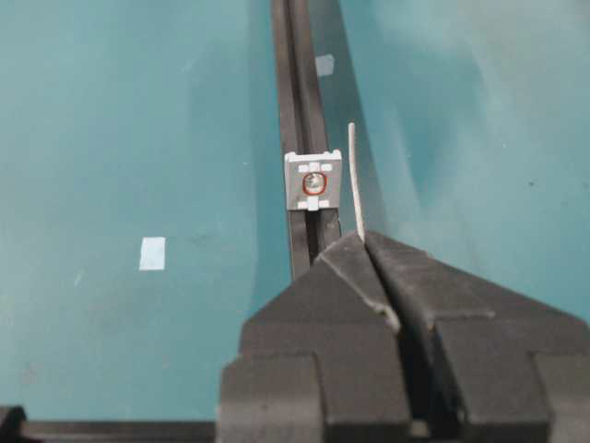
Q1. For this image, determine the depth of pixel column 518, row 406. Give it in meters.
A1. The camera is 0.071 m from pixel column 518, row 406.

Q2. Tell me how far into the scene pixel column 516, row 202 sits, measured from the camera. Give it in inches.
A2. 11.3 in from the camera.

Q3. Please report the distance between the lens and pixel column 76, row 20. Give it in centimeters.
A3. 38.6 cm or so.

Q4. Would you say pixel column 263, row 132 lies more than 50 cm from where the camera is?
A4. No.

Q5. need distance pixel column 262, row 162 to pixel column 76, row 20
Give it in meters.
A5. Estimated: 0.180 m.

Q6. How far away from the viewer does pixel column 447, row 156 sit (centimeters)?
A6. Around 30.8 cm.

